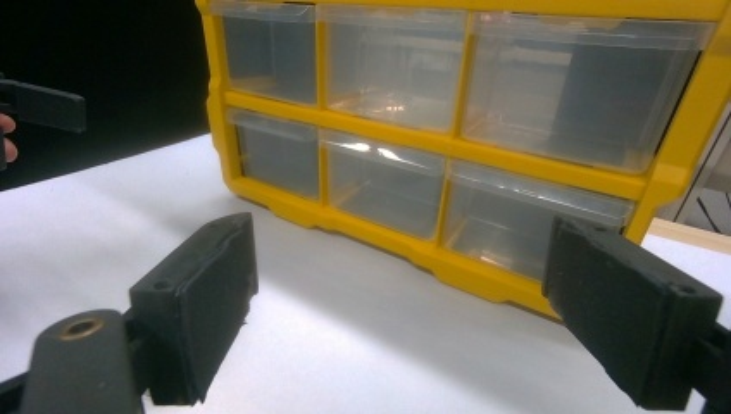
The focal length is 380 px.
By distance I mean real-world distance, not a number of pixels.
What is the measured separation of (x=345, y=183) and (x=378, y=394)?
0.605ft

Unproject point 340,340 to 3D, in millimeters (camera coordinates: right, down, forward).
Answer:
(-16, 92, 259)

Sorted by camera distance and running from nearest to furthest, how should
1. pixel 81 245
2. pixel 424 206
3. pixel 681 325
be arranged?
pixel 681 325 < pixel 424 206 < pixel 81 245

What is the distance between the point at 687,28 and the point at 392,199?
0.21 metres

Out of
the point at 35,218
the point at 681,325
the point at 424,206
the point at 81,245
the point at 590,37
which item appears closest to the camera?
the point at 681,325

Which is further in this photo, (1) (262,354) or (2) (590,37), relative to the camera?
(1) (262,354)

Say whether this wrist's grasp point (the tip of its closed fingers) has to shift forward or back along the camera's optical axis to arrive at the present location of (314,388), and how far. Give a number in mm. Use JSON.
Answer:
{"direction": "forward", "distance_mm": 114}

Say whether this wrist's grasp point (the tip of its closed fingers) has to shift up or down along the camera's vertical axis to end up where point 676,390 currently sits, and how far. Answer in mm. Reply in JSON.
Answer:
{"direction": "down", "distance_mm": 25}

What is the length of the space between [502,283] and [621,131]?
13.0cm

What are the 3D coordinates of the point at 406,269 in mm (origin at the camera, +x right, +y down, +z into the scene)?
(37, 54, 328)

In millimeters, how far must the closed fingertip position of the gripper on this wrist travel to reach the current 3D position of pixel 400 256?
235

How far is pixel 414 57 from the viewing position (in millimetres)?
267

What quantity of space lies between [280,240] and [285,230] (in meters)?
0.02

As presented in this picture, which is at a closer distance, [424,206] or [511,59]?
[511,59]

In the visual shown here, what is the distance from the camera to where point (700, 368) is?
0.207ft

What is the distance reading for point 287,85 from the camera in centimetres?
34.1

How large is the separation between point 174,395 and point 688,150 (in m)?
0.25

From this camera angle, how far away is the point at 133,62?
0.54 m

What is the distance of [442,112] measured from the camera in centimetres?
27.1

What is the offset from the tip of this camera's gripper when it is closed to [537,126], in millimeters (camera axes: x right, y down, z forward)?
(101, -60, 125)

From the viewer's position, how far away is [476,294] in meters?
0.30

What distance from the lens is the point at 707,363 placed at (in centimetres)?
6.2

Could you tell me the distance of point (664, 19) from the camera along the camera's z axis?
0.18 meters

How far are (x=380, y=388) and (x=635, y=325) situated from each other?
186mm

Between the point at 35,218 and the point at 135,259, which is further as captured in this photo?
the point at 35,218

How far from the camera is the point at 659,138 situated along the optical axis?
205mm

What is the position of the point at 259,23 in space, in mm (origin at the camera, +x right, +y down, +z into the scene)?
(-93, -165, 332)
